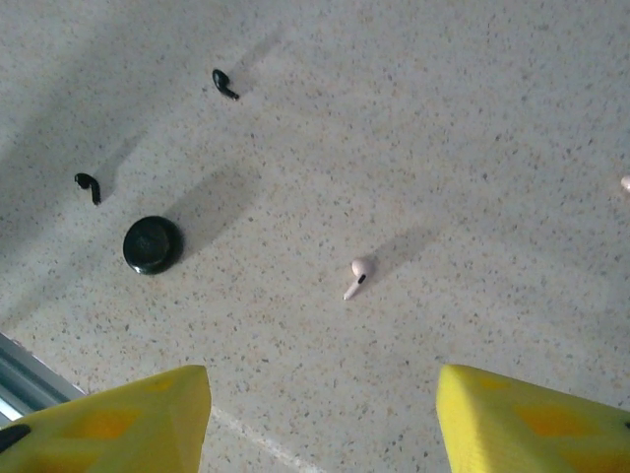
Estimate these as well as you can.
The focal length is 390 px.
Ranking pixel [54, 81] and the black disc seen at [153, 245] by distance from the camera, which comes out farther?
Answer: pixel [54, 81]
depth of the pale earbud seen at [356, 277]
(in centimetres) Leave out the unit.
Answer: 27.4
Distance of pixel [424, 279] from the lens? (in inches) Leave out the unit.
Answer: 10.8
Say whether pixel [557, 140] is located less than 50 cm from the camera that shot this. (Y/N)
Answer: Y
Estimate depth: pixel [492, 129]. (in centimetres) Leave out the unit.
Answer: 28.5
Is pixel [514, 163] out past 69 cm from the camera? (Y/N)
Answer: N
